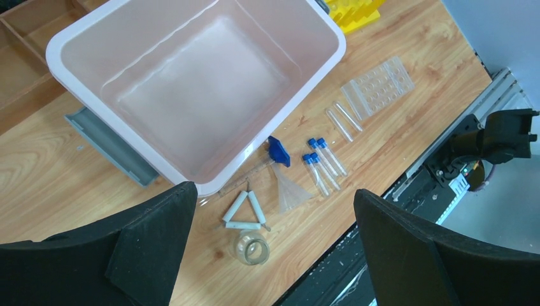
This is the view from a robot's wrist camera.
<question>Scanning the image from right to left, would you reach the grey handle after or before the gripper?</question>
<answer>After.</answer>
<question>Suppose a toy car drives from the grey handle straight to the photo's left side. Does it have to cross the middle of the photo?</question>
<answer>No.</answer>
